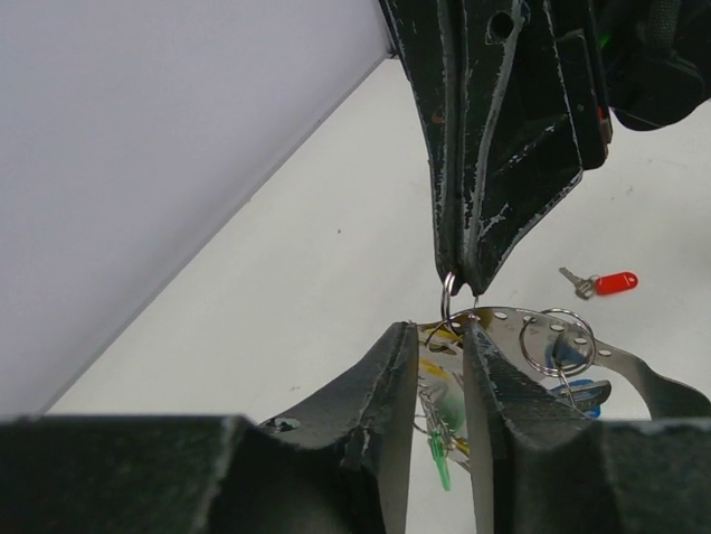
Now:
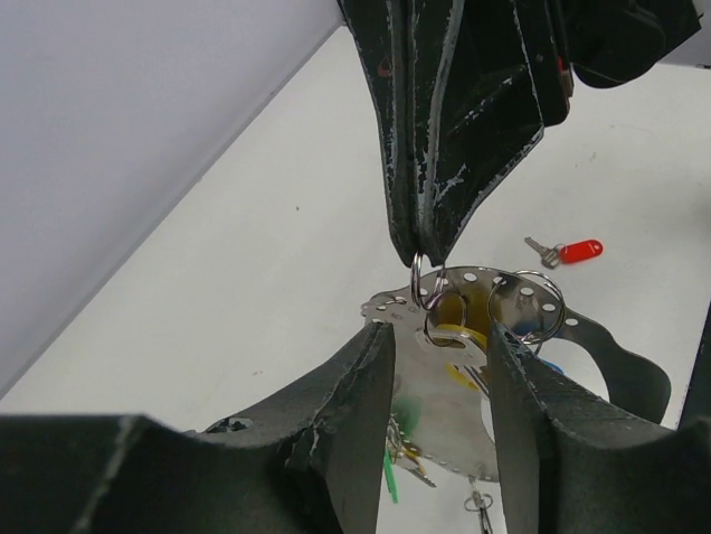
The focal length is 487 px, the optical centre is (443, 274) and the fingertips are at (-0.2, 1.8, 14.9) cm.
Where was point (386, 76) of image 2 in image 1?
[439, 123]
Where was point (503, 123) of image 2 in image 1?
[544, 166]
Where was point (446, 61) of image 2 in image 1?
[495, 111]
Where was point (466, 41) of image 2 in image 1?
[513, 92]
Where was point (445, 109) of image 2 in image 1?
[492, 153]
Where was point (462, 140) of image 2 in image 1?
[505, 181]
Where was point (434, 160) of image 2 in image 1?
[480, 199]
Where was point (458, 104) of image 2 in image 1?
[503, 149]
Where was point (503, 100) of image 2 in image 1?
[545, 145]
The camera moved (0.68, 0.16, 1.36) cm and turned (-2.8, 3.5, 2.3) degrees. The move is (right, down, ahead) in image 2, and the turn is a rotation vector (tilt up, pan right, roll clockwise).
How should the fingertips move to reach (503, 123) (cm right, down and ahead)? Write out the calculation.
In image 1: (544, 166)
Lens distortion: small
Without the rotation = (544, 166) rotated by (2.8, -3.5, -2.3) degrees = (509, 139)
Disparity in y = 139 - 123 = 16 px
Pixels from centre = 139 - 274 = -135 px
Depth = (focal length * move down - pixels from centre * move ahead) / disparity = (487 * 0.16 - (-135) * 1.36) / 16 = (77.92 - (-183.6)) / 16 = 261.52 / 16 = 16.3 cm
Right of the camera = (x - centre x) * depth / focal length = (503 - 443) * 16.3 / 487 = 2.0 cm
Down from the camera = (y - centre y) * depth / focal length = (123 - 274) * 16.3 / 487 = -5.1 cm
From the fingertips = (right, down, depth) - fingertips = (2.0, -5.1, 16.3) - (-0.2, 1.8, 14.9) = (2.2, -6.9, 1.4) cm
Is that point where the fingertips would close? no
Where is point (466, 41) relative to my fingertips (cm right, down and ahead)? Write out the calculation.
In image 1: (513, 92)
Lens distortion: small
Without the rotation = (513, 92) rotated by (2.8, -3.5, -2.3) degrees = (476, 64)
Disparity in y = 64 - 41 = 23 px
Pixels from centre = 64 - 274 = -210 px
Depth = (focal length * move down - pixels from centre * move ahead) / disparity = (487 * 0.16 - (-210) * 1.36) / 23 = (77.92 - (-285.6)) / 23 = 363.52 / 23 = 15.8 cm
Right of the camera = (x - centre x) * depth / focal length = (466 - 443) * 15.8 / 487 = 0.7 cm
Down from the camera = (y - centre y) * depth / focal length = (41 - 274) * 15.8 / 487 = -7.6 cm
From the fingertips = (right, down, depth) - fingertips = (0.7, -7.6, 15.8) - (-0.2, 1.8, 14.9) = (0.9, -9.4, 0.9) cm
Is that point where the fingertips would close? no
